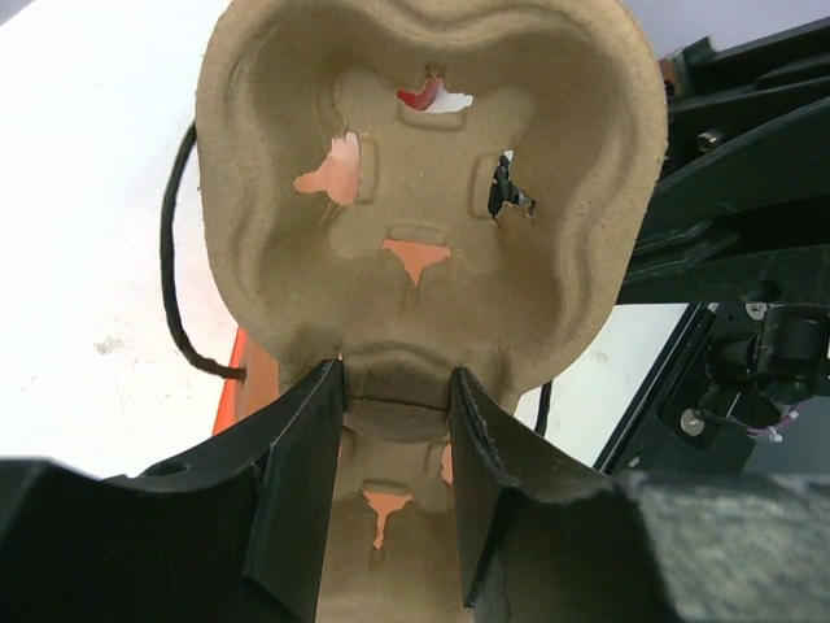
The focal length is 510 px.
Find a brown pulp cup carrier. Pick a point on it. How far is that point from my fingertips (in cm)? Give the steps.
Where the fingertips would meet: pixel (395, 376), depth: about 14.9 cm
Brown pulp cup carrier: pixel (560, 74), depth: about 11.2 cm
Ahead = object depth - fingertip depth = 11.2 - 14.9 = -3.7 cm
Right of the fingertips: about 3.8 cm
Down from the fingertips: about -7.1 cm
Distance = sqrt(ahead^2 + right^2 + down^2) = sqrt((-3.7)^2 + 3.8^2 + (-7.1)^2) = 8.9 cm
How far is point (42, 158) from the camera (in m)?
0.447
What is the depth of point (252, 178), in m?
0.121
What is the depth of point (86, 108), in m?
0.461
